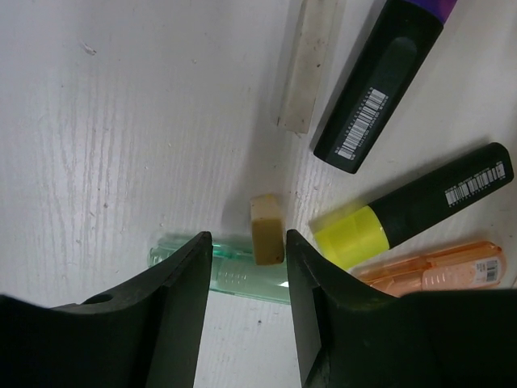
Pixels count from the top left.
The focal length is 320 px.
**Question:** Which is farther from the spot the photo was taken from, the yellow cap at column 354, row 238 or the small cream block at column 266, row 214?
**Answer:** The yellow cap.

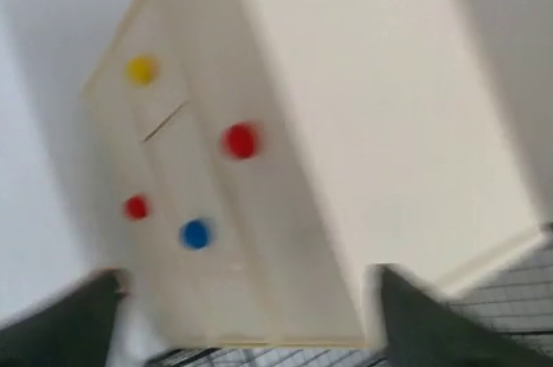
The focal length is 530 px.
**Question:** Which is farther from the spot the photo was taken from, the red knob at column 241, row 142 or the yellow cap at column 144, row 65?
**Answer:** The yellow cap.

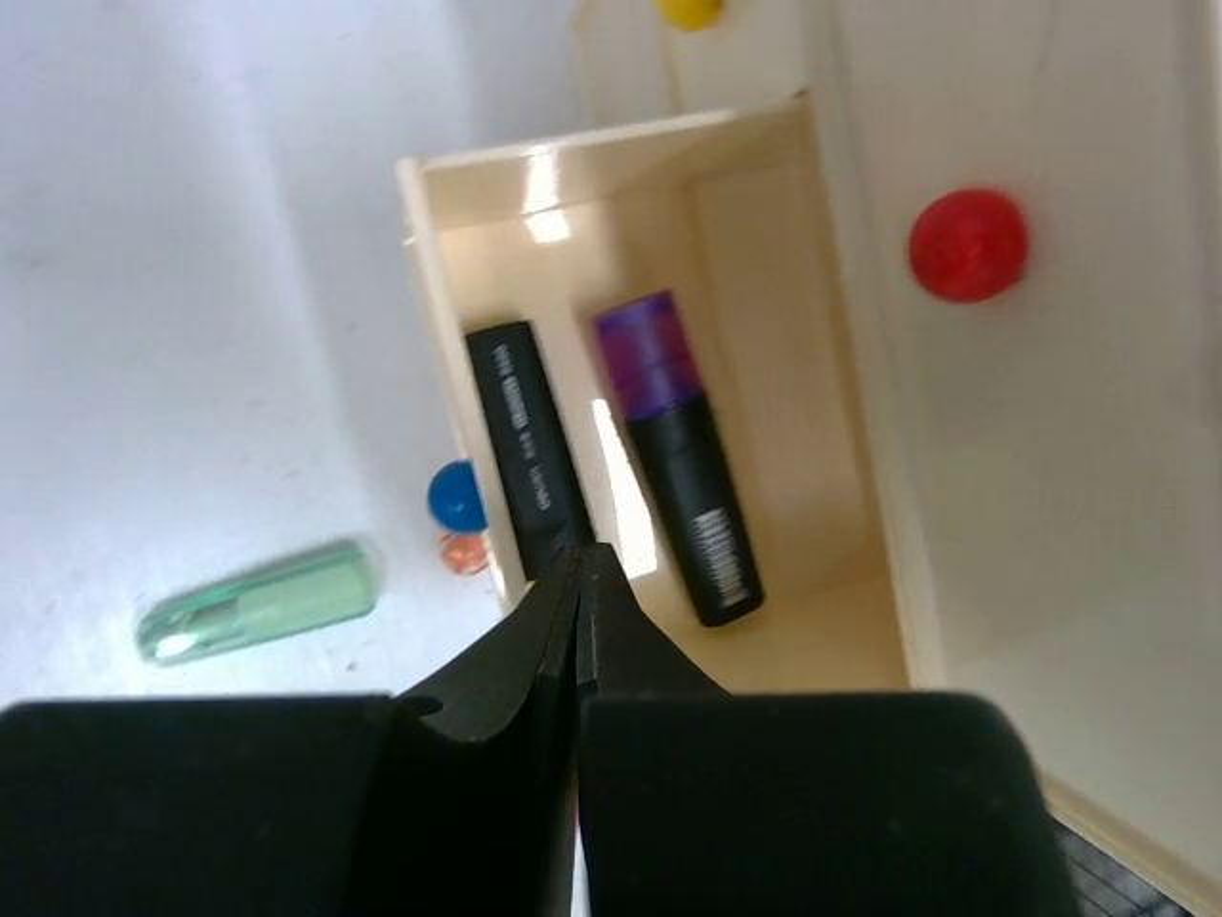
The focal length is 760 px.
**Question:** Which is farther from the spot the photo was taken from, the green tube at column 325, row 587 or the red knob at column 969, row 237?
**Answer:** The green tube.

